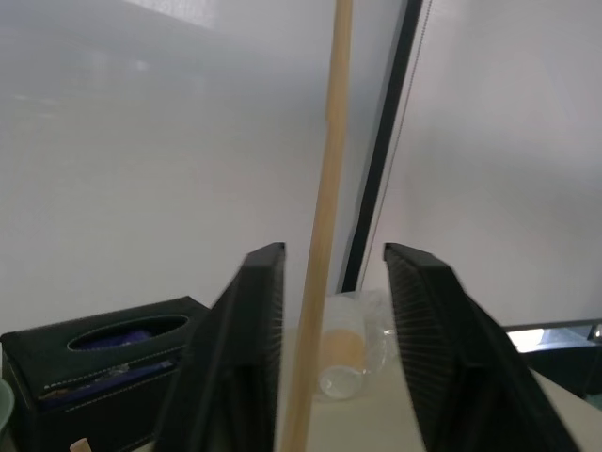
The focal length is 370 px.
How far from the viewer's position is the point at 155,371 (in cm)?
34.6

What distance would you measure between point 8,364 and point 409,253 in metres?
0.38

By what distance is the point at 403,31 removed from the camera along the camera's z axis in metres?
0.71

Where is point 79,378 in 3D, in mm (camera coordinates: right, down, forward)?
(-182, 124, 301)

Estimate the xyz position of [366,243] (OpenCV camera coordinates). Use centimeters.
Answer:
(15.9, 4.0, 92.0)

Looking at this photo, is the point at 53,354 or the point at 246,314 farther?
the point at 53,354

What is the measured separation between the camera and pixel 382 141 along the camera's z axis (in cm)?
79.7

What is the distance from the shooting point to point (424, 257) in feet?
0.28

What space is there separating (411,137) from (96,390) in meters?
0.72

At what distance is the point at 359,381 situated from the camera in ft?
1.48

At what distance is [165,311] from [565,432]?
43.2 centimetres

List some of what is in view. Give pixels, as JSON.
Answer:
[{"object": "upright chopstick", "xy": [325, 217]}]

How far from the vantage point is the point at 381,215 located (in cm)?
87.5

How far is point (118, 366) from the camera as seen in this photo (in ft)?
1.05

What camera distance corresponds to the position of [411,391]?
78mm

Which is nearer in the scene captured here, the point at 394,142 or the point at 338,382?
the point at 338,382

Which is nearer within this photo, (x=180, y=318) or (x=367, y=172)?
(x=180, y=318)

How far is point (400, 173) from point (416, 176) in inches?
1.65
